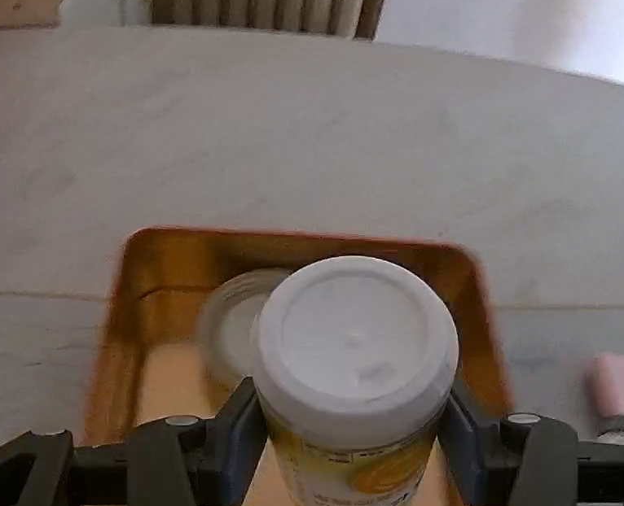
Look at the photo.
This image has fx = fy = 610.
1. Camera-to-yellow label @ x=360, y=480 range?
It's about 12.8 cm away.
2. Where along the depth axis is the pink block @ x=622, y=387, counting from the camera?
Maybe 31.5 cm.
3. Tell me if the point at x=587, y=348 is beyond 20 cm from the camera. Answer yes or no.
yes
4. Looking at this photo, would you say the point at x=278, y=336 is nearer to the camera than the point at x=378, y=181? Answer yes or no.
yes
5. So which is further, the point at x=11, y=462 or the point at x=386, y=6?
the point at x=386, y=6
6. is the point at x=61, y=137 closer than 100 cm to the camera
Answer yes or no.
yes
7. how far apart the point at x=476, y=2 and the yellow label @ x=360, y=480
approx 124.3 cm
8. How far off is the pink block @ x=622, y=387 from the point at x=587, y=348?
4.5 cm or so.
